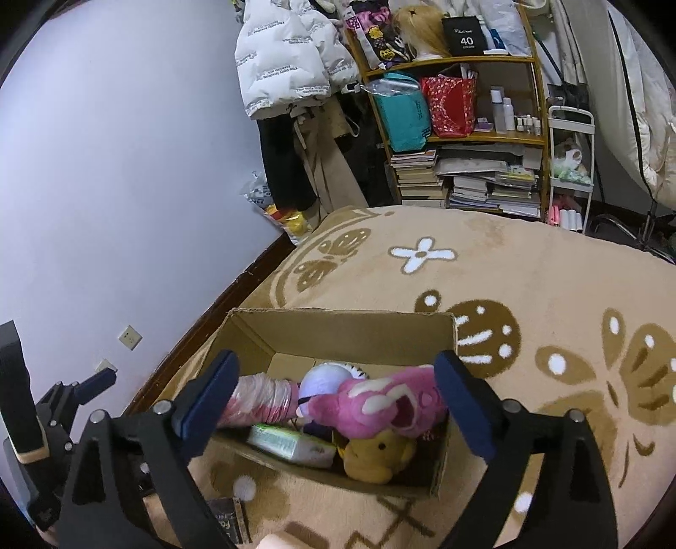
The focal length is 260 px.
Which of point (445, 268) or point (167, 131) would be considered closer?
point (445, 268)

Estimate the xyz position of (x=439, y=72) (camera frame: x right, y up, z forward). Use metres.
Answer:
(0.393, 0.802, 0.706)

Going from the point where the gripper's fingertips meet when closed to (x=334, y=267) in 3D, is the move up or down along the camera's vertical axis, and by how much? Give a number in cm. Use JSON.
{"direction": "up", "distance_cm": 5.9}

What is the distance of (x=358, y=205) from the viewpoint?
1.171 m

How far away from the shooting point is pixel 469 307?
313mm

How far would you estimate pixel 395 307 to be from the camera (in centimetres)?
35.5

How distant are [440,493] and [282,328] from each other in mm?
250

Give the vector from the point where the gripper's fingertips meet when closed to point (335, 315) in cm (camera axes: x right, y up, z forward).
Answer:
(-0.3, 0.5, 10.8)

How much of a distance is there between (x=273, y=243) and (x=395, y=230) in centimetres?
101.1

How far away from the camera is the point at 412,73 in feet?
2.446

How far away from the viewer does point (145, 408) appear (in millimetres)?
888

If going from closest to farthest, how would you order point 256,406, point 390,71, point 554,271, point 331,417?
point 331,417 < point 256,406 < point 554,271 < point 390,71

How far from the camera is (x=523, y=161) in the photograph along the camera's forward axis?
2.580ft

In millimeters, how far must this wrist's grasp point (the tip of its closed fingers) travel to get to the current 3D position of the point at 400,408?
63

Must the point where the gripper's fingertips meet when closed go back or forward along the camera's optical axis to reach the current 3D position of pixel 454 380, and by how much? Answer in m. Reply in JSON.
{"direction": "back", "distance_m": 0.047}

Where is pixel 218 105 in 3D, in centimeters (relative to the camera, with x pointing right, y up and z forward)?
(-55.9, 81.7, 92.5)

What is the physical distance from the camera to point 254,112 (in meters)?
0.685

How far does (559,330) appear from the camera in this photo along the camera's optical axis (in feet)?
0.774

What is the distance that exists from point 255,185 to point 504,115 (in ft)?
3.750

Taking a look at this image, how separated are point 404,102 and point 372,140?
1.025ft

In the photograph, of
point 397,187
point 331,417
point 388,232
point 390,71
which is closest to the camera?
point 331,417

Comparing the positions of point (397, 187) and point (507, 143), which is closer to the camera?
point (507, 143)

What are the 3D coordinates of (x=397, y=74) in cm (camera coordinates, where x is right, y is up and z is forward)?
(22.8, 78.0, 74.1)

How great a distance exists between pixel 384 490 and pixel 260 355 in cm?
24.6

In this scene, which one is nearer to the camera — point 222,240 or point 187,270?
point 187,270

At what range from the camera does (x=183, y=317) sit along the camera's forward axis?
3.489ft

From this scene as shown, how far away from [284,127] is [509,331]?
102.6cm
